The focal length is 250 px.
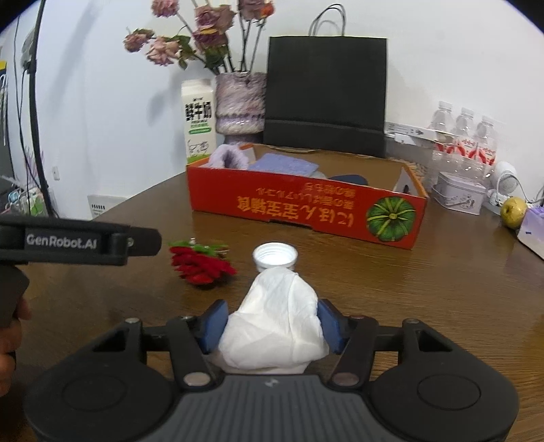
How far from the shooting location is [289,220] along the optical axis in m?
0.325

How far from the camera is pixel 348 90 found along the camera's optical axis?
410mm

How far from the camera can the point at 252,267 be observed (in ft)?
0.837

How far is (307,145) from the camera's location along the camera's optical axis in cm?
49.2

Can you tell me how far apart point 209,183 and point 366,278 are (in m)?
0.239

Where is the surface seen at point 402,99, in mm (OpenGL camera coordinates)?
(304, 342, -466)

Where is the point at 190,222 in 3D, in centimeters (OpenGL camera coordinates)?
(-11.8, 3.3, -34.6)

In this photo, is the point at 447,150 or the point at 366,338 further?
the point at 447,150

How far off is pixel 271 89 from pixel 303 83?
71 millimetres

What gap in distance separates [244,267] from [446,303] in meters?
0.210

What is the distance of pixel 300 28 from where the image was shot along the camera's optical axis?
44.7 cm

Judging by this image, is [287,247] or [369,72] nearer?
[287,247]

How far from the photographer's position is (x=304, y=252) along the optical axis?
0.278 metres

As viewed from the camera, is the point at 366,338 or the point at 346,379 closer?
the point at 346,379

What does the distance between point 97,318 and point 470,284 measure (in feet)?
1.273

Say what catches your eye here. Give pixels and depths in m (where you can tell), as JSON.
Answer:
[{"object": "open red cardboard box", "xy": [306, 207], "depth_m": 0.306}, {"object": "crumpled white tissue", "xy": [277, 320], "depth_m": 0.118}, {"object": "apple", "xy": [513, 211]}, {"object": "white bottle cap", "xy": [274, 255], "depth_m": 0.243}, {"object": "tin", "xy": [459, 197], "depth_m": 0.401}]

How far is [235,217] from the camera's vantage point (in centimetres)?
35.4

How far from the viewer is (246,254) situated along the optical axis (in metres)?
0.274
